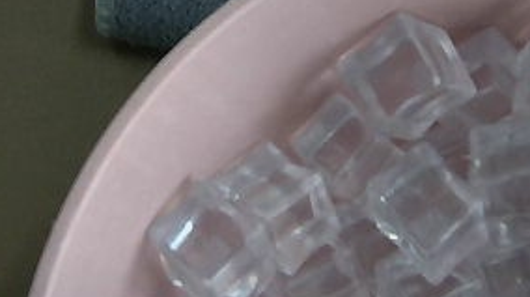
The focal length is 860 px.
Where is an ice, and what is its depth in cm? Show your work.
Location: (404, 77)
Endpoints: (362, 111), (451, 40)
Apparent span = √((451 - 362)² + (111 - 40)²) = 114 px
True span ≈ 2.8 cm
Depth = focal length · true span / apparent span = 860 · 2.8 / 114 = 21.1 cm
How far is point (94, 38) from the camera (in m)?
0.262
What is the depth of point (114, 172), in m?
0.174
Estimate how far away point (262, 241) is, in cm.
20.9
